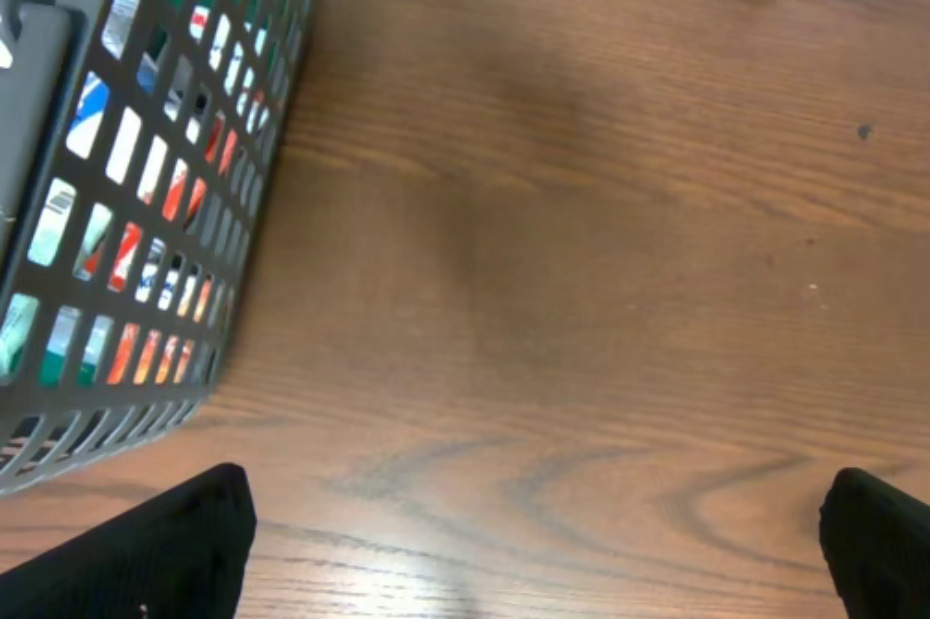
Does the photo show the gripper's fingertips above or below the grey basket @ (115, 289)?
below
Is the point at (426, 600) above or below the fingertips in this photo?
below
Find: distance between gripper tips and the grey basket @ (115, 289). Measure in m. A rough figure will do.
~0.20 meters
